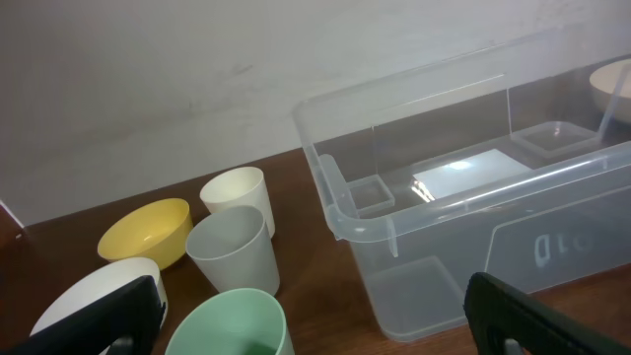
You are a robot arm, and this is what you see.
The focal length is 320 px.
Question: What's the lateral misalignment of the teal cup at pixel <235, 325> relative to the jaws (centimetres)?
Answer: left: 5.9 centimetres

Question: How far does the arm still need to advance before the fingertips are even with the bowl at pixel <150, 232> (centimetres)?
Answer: approximately 31.1 centimetres

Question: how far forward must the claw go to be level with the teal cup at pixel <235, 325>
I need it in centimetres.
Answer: approximately 9.1 centimetres

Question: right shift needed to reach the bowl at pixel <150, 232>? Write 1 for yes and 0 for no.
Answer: 0

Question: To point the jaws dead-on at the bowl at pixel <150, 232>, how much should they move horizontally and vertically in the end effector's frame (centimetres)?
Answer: left: 24.3 centimetres, down: 20.3 centimetres

